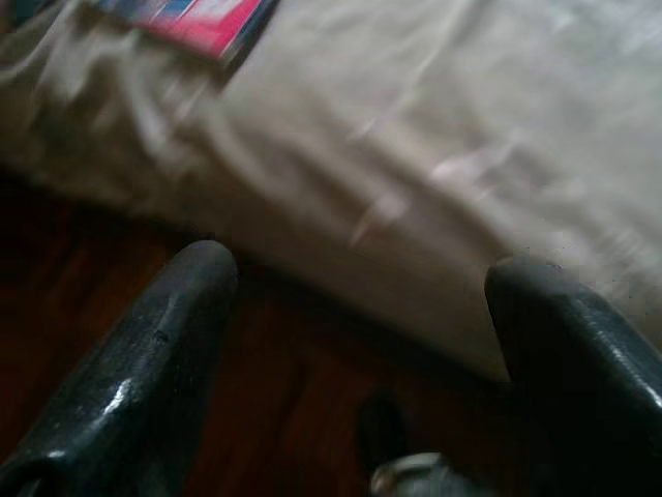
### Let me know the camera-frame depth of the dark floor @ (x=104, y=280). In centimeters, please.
about 85.1 cm

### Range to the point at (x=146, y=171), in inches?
about 15.3 in

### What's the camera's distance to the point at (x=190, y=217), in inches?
about 17.7 in

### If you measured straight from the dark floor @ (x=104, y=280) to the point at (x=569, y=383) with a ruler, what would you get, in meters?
about 0.934 m

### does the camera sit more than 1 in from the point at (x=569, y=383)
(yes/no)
yes

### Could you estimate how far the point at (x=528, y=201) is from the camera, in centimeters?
about 29.6 cm

